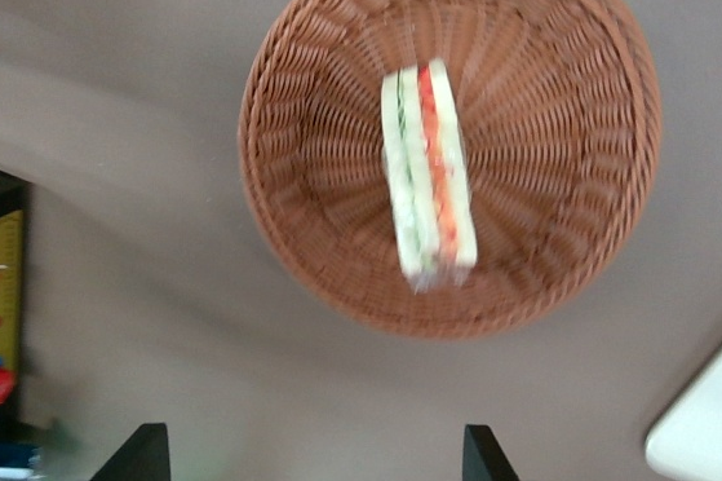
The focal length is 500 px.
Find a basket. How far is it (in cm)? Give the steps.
Location: (544, 51)
Opposite edges: (239, 146), (658, 146)
Size in the image = 658 − 239 = 419 px
Actual size ≈ 29.4 cm
Depth = focal length × actual size / size in the image = 500 × 29.4 / 419 = 35.1 cm
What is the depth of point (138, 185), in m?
0.456
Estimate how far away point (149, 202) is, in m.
0.462
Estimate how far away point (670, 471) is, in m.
0.506
